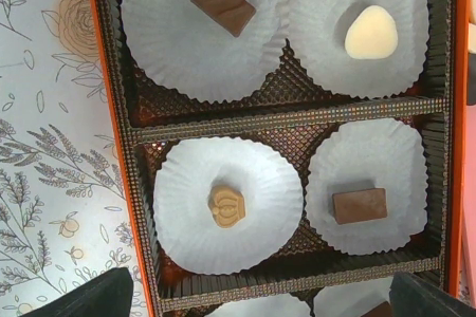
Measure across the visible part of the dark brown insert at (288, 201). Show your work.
Actual size ≈ 19.8 cm
Opposite edges: (128, 201), (449, 201)
Size in pixels = 449 − 128 = 321 px
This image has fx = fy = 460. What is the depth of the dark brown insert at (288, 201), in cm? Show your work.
Distance = focal length × actual size / size in pixels = 460 × 19.8 / 321 = 28.4 cm
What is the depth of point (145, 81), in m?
0.275
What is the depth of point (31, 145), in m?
0.284
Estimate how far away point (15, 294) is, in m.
0.309
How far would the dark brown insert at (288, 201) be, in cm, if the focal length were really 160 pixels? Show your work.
Distance = focal length × actual size / size in pixels = 160 × 19.8 / 321 = 9.9 cm
